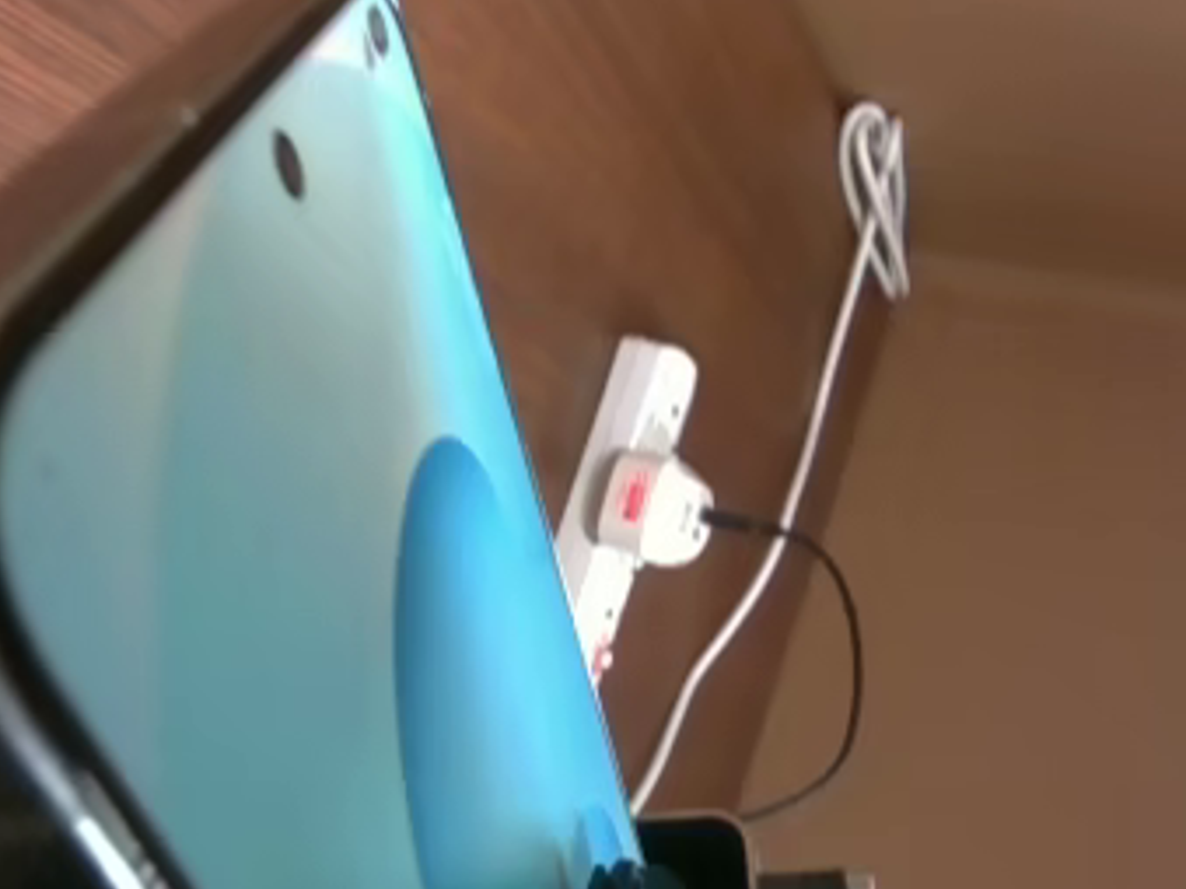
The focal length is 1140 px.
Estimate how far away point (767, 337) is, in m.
0.71
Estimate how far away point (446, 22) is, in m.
0.39
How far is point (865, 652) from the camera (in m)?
0.87
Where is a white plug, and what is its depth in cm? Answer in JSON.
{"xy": [652, 491], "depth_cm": 51.5}
